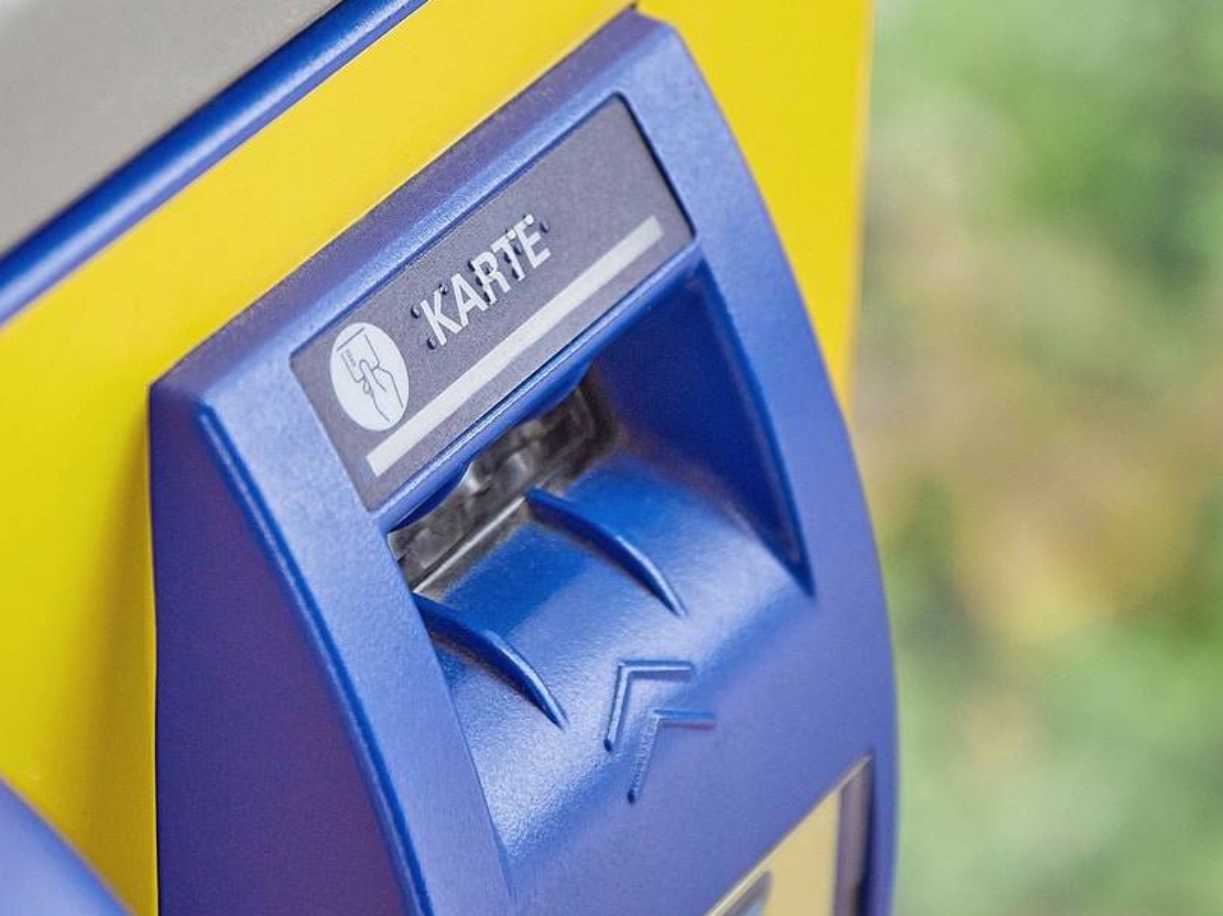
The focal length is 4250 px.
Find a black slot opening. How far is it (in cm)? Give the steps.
Position in the image: (502, 485)
Endpoints: (401, 568), (600, 403)
Apparent span = √((600 - 401)² + (568 - 403)²) = 259 px
True span ≈ 3.7 cm
Depth = focal length · true span / apparent span = 4250 · 3.7 / 259 = 60.7 cm
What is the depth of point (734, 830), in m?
0.59
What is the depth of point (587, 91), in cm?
59.1
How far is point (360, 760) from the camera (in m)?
0.55
